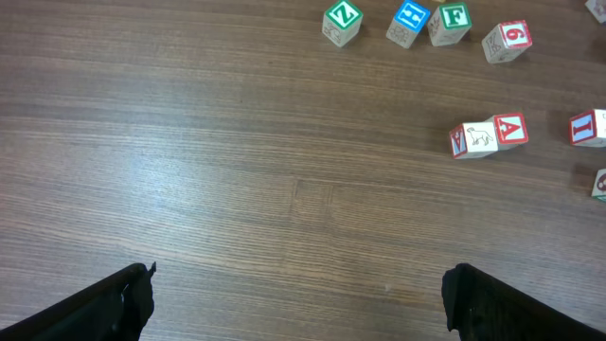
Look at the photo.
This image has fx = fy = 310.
Q1. What's the depth to the pale wooden cube near x=507, y=41?
a) 47.1 cm
b) 31.0 cm
c) 20.4 cm
A1. b) 31.0 cm

Q2. What's the depth to the red-faced cube near x=588, y=123?
a) 19.5 cm
b) 8.3 cm
c) 12.8 cm
d) 30.0 cm
A2. d) 30.0 cm

Q3. Operator question: is the pale wooden cube near x=507, y=41 on the right of the gripper?
a) No
b) Yes
A3. b) Yes

Q4. Exercise: find the lateral displacement from the fingertips to the red-faced cube near x=588, y=123.
a) right 28.0 cm
b) left 28.0 cm
A4. a) right 28.0 cm

